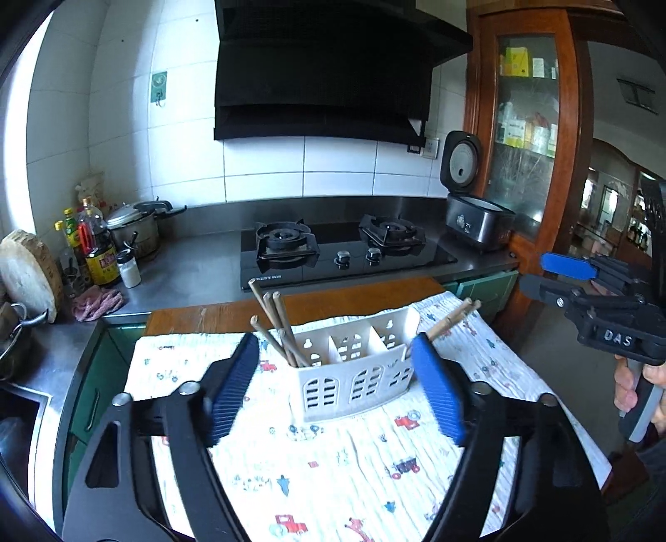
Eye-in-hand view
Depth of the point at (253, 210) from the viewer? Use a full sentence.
The camera is separated from the point at (253, 210) by 99.9 cm.
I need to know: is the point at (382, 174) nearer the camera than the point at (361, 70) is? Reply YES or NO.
NO
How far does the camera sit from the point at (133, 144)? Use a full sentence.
The camera sees the point at (133, 144) at a depth of 69.8 cm.
